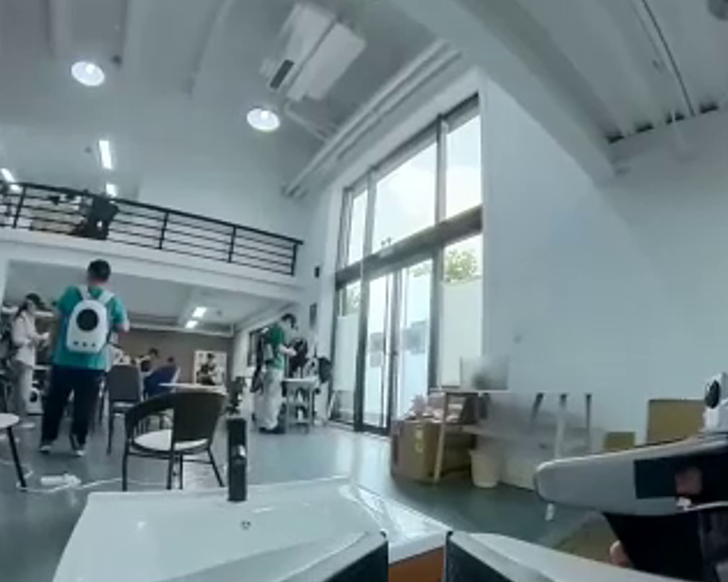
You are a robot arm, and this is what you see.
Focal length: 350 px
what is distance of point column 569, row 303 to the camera Roughly 2.37 m from the viewpoint.
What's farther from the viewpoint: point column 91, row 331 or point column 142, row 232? point column 142, row 232
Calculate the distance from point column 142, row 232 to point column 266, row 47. Looks like 3.59 m.
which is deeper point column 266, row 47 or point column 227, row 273 It's point column 227, row 273.
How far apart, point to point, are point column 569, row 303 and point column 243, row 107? Around 6.34 m.
